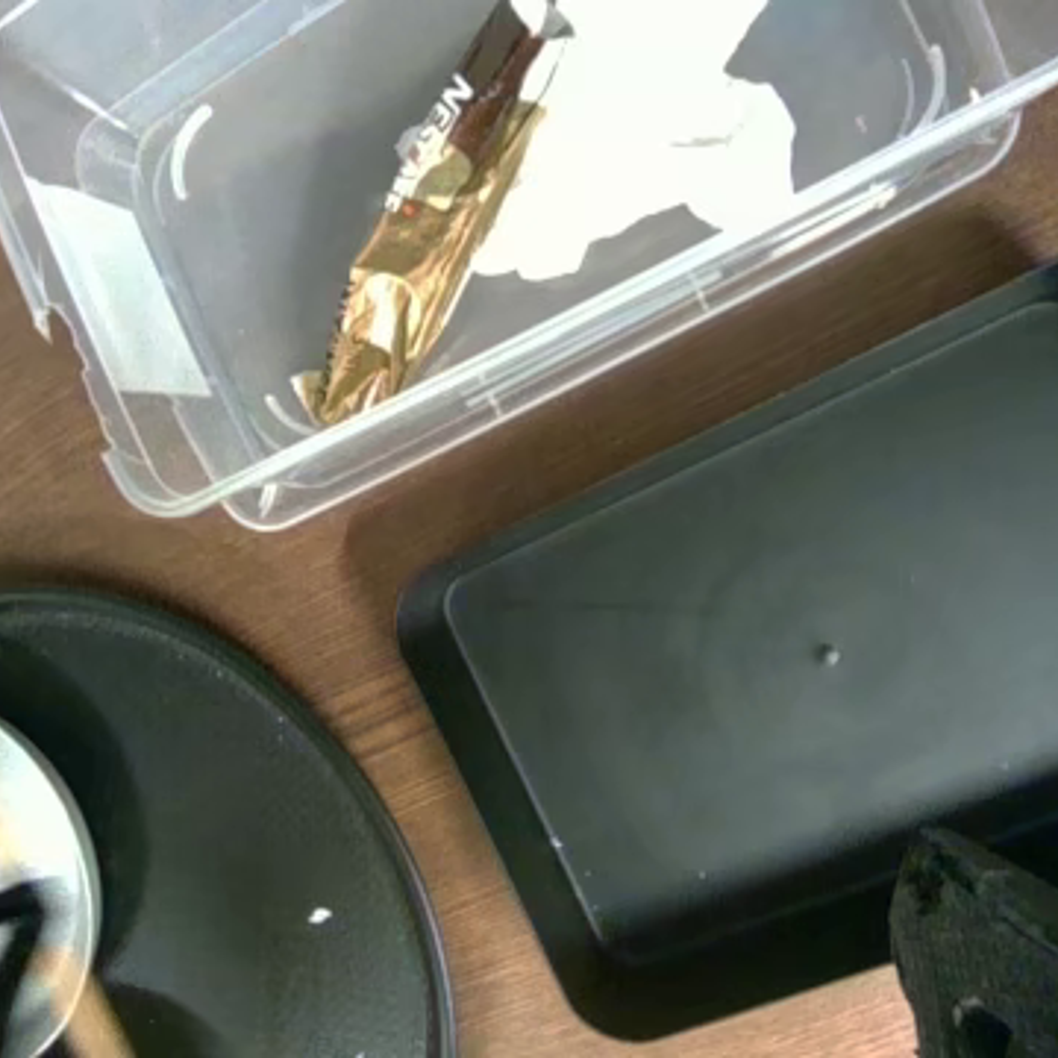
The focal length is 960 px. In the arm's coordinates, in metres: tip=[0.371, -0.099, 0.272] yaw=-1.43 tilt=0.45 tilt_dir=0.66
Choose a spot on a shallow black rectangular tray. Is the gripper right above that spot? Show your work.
Shallow black rectangular tray: pixel (950, 603)
Going straight down, the gripper lands at: (610, 591)
Offset right in the picture ≈ 0.118 m
Offset up in the picture ≈ -0.001 m
Picture right, in the arm's axes = (cos(yaw), sin(yaw)) = (cos(-1.43), sin(-1.43)) = (0.140, -0.990)
Picture up, in the arm's axes = (-sin(yaw), cos(yaw)) = (0.990, 0.140)
Move = offset right · picture right + offset up · picture up = 0.118 · (0.140, -0.990) + (-0.001) · (0.990, 0.140) = (0.016, -0.117) m
New position = tip + move = (0.371, -0.099) + (0.016, -0.117) = (0.387, -0.216) m
Length of the move = √(0.016² + (-0.117)²) = 0.118 m
Lined up (within 0.02 m)? 0.118 ≥ 0.02, so no
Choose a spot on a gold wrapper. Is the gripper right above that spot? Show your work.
Gold wrapper: pixel (465, 148)
Going straight down, the gripper lands at: (610, 591)
Offset right in the picture ≈ -0.043 m
Offset up in the picture ≈ 0.146 m
Picture right, in the arm's axes = (cos(yaw), sin(yaw)) = (cos(-1.43), sin(-1.43)) = (0.140, -0.990)
Picture up, in the arm's axes = (-sin(yaw), cos(yaw)) = (0.990, 0.140)
Move = offset right · picture right + offset up · picture up = -0.043 · (0.140, -0.990) + 0.146 · (0.990, 0.140) = (0.139, 0.063) m
New position = tip + move = (0.371, -0.099) + (0.139, 0.063) = (0.510, -0.036) m
Length of the move = √(0.139² + 0.063²) = 0.153 m
Lined up (within 0.02 m)? 0.153 ≥ 0.02, so no
